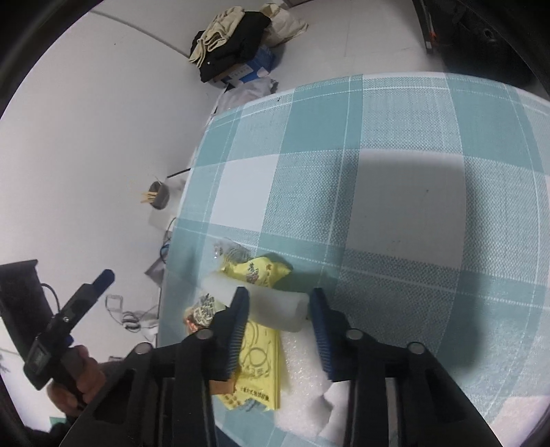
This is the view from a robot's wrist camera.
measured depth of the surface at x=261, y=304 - 0.116 metres
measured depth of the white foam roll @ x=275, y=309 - 0.110 metres
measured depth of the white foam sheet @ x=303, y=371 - 0.099 metres
